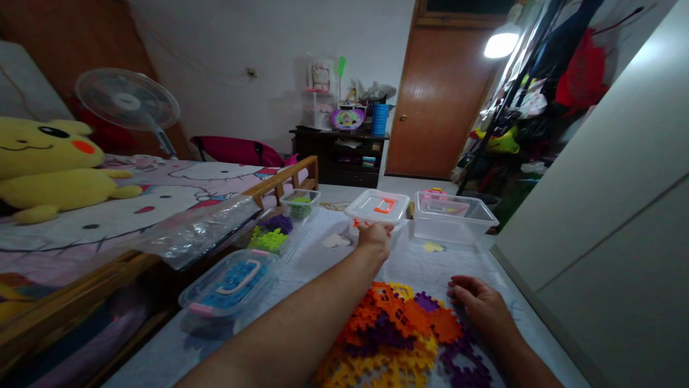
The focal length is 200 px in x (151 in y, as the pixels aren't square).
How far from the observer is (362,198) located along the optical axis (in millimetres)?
583

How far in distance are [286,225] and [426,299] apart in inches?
15.37

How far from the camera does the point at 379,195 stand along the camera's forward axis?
610 millimetres

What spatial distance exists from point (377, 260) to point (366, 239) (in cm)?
4.9

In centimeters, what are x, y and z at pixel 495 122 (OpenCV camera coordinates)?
(87.6, -55.0, 105.2)

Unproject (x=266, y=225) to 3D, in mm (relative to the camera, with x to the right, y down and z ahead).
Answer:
(-206, 113, 552)

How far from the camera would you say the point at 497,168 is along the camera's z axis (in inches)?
71.63

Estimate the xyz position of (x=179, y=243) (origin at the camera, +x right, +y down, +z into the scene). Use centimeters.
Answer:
(-32.0, 12.7, 41.9)

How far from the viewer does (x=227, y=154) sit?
54.15 inches

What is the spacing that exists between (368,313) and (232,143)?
1398 millimetres

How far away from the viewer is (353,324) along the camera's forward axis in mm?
273

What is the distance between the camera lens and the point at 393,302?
1.044 ft

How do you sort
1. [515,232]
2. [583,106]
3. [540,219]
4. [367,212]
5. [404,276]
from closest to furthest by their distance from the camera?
[404,276] < [367,212] < [540,219] < [515,232] < [583,106]

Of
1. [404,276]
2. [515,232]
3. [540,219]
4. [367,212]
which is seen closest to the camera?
[404,276]

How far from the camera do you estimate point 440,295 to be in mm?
373

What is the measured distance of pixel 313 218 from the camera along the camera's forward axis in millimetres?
646

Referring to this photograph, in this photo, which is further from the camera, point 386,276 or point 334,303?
point 386,276

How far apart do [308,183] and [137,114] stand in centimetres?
122.9

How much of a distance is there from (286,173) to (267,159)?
24.68 inches

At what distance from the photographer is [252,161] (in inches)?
53.48

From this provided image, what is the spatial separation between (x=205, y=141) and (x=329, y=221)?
1.271 m

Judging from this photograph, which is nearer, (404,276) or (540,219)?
(404,276)

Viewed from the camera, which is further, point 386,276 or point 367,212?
point 367,212
